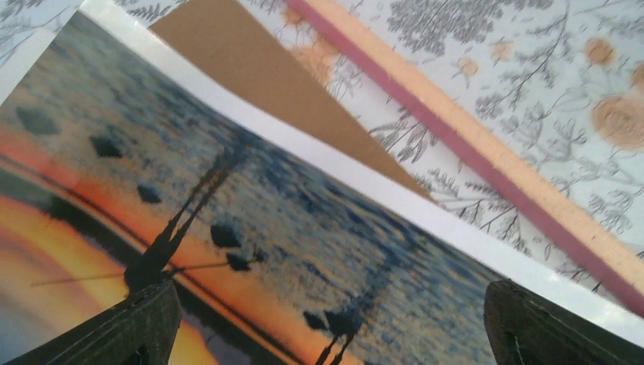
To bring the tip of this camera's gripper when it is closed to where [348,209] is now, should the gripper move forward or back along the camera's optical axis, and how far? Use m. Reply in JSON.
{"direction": "forward", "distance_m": 0.103}

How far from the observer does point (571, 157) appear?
0.21 metres

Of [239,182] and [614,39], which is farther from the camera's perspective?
[614,39]

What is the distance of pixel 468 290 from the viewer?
180mm

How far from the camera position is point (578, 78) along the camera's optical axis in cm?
22.5

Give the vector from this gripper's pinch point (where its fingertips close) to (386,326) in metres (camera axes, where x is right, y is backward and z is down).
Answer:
(0.032, -0.084, 0.045)

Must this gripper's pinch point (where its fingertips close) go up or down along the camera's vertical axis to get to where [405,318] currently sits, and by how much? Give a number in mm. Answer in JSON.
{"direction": "down", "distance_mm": 40}

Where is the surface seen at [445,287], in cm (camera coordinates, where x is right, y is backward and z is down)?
(6.8, -18.1, 5.9)

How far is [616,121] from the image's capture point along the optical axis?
215 millimetres

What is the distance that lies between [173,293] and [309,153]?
0.13 metres

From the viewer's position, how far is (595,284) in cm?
18.5

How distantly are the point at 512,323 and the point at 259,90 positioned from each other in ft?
0.66

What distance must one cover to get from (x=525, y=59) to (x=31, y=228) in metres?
0.34

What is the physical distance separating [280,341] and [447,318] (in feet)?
0.30

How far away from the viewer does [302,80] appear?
0.23m

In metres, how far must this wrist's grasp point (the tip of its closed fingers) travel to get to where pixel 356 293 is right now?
0.10

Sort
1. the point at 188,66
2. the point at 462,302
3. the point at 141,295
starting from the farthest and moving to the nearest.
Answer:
the point at 188,66, the point at 462,302, the point at 141,295

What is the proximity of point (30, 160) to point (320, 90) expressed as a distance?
18.4 cm

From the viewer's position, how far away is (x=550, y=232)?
18.8 centimetres

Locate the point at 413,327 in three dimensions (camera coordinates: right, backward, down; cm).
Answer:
(4.9, -17.8, 7.9)

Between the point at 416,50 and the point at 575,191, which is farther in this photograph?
the point at 416,50

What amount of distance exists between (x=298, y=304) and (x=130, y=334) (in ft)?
0.40

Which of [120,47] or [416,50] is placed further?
[416,50]

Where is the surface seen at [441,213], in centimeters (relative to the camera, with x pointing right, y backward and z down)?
(6.9, -19.1, 1.8)

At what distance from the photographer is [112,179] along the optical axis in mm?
212

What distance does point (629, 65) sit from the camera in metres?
0.23

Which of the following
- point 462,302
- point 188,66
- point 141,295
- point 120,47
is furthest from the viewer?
point 188,66
